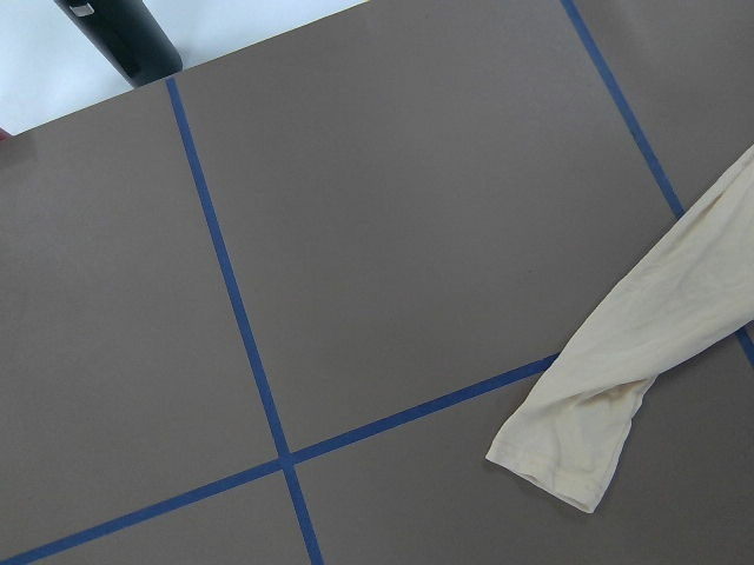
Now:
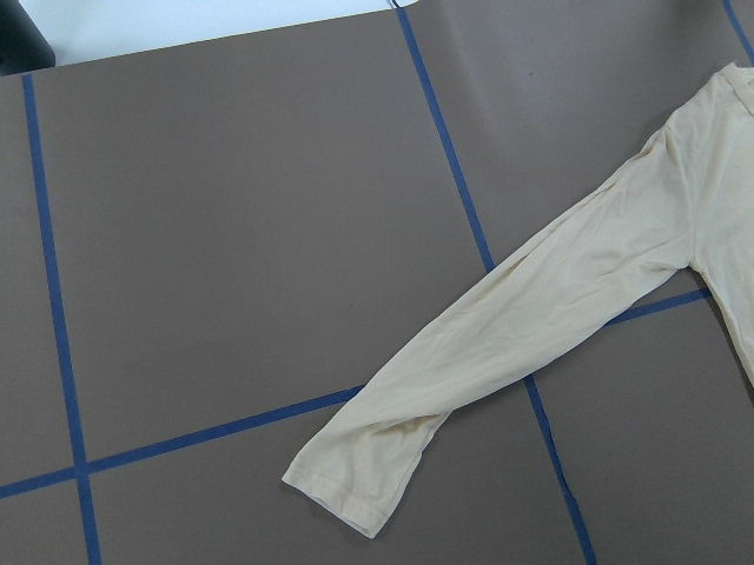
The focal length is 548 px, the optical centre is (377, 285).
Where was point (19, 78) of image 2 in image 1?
[163, 83]
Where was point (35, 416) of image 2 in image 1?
[234, 412]
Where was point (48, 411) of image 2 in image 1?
[246, 406]
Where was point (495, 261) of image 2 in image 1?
[684, 205]
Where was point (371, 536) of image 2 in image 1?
[590, 510]
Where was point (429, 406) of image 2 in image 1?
[634, 371]
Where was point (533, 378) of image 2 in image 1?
[745, 330]
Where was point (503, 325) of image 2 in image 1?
[704, 274]
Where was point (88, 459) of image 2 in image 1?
[291, 450]
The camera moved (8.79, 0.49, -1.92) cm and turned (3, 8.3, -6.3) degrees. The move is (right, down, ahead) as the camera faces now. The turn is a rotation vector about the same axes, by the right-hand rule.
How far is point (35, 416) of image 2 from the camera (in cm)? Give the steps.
Same point in image 1: (234, 412)
Lens distortion: small
With the camera's turn undone = (234, 412) rotated by (-3, -8.3, 6.3) degrees = (127, 428)
Disparity in x = 127 - 35 = 92 px
Pixels from centre = 127 - 377 = -250 px
Depth = (focal length · move right - pixels from centre · move ahead) / disparity = (548 · 8.79 - (-250) · (-1.92)) / 92 = (4816.92 - 480) / 92 = 4336.92 / 92 = 47.1 cm
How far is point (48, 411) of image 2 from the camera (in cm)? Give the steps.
Same point in image 1: (246, 406)
Lens distortion: small
With the camera's turn undone = (246, 406) rotated by (-3, -8.3, 6.3) degrees = (141, 423)
Disparity in x = 141 - 48 = 93 px
Pixels from centre = 141 - 377 = -236 px
Depth = (focal length · move right - pixels from centre · move ahead) / disparity = (548 · 8.79 - (-236) · (-1.92)) / 93 = (4816.92 - 453.12) / 93 = 4363.8 / 93 = 46.9 cm
